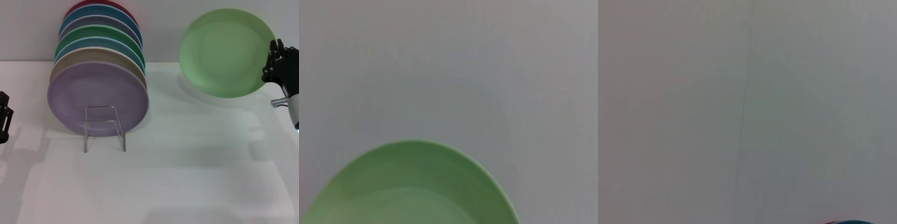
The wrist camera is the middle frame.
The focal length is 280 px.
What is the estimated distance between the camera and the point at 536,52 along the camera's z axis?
34.5cm

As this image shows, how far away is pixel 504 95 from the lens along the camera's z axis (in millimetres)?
348

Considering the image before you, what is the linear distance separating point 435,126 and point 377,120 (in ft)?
0.253

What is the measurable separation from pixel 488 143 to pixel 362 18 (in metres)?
0.233

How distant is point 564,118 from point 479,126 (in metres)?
0.101

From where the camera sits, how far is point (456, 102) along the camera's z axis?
1.166 feet

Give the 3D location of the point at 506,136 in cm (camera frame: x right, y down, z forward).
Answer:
(6.6, 3.0, 34.4)

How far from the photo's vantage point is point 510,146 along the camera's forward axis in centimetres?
34.2

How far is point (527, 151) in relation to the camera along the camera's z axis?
0.339 meters

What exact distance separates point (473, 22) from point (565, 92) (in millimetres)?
141

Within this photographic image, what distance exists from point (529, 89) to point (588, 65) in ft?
0.238

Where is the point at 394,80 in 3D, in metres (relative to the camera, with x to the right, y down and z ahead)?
(-0.076, -0.042, 0.372)

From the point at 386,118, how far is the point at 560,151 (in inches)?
8.55

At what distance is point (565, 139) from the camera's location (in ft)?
1.099

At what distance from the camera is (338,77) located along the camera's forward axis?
0.374 metres

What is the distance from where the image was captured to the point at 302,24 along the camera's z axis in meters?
0.373

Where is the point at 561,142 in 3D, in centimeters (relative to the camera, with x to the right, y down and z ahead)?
(13.0, 3.5, 33.5)

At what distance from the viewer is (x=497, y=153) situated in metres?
0.343
